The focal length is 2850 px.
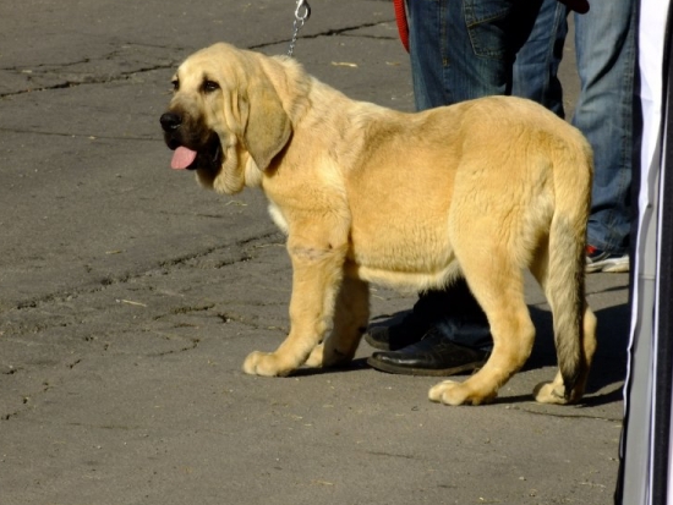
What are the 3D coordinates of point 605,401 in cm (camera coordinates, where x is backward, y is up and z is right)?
(-1002, -53, 95)

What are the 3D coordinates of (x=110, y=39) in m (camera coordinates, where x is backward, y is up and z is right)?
(-22.20, 1.66, -1.76)

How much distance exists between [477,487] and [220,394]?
1.74m

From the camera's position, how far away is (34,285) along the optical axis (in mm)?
12205

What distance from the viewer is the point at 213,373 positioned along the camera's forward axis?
1040 cm

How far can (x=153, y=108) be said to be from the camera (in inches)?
729

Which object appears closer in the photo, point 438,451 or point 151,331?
point 438,451

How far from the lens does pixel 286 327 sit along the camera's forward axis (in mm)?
11438

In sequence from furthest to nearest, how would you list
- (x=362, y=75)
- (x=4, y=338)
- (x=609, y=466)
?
(x=362, y=75), (x=4, y=338), (x=609, y=466)

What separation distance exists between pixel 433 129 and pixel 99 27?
524 inches

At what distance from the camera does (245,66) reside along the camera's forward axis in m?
9.98

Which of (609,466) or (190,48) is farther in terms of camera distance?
(190,48)

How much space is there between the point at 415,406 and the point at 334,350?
34.5 inches

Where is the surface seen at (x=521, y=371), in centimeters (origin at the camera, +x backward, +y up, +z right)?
(-1070, -45, 70)

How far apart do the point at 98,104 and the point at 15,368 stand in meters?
8.43

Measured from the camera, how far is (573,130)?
9569 mm

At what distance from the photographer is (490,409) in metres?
9.81

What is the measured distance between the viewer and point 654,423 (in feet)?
17.4

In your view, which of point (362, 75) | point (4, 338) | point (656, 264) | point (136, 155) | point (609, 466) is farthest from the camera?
point (362, 75)

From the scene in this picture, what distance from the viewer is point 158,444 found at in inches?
355

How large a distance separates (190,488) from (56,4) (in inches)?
654

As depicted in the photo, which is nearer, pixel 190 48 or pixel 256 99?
pixel 256 99

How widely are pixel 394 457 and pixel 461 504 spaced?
701mm
